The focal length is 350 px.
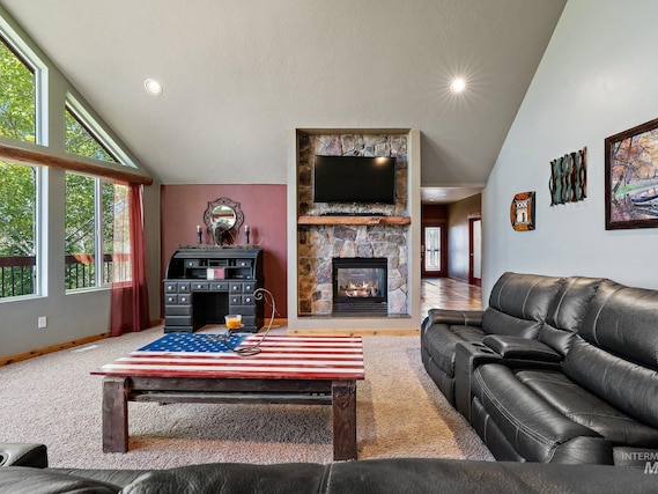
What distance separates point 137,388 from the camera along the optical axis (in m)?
2.11

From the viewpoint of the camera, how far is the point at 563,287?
8.15 feet

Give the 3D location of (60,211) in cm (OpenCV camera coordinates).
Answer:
(-313, -42, 412)

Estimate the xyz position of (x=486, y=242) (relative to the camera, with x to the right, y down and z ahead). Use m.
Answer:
(2.44, -0.07, 5.33)

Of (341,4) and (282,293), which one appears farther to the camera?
(282,293)

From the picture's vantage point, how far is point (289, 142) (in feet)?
15.4

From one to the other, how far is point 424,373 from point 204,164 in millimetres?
4086

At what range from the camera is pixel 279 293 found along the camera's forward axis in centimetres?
541

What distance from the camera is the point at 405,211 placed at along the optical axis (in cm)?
493

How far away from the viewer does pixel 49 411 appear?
2.58 m

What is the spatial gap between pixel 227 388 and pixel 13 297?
3253 millimetres

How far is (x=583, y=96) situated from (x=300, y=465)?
12.2 feet

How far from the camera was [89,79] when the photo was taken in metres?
4.16

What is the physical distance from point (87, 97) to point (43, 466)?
15.2 ft

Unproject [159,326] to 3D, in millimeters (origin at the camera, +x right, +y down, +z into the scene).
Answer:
(-2498, 1174, 5158)

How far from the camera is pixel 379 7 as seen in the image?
3.40 meters

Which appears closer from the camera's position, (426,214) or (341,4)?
(341,4)

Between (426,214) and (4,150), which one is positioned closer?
(4,150)

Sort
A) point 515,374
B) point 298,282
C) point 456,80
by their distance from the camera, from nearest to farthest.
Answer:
point 515,374 < point 456,80 < point 298,282

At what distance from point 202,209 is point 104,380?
367 cm

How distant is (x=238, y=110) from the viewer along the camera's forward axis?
441 cm

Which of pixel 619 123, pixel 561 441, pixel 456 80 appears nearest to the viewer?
pixel 561 441

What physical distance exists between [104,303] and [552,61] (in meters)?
5.97
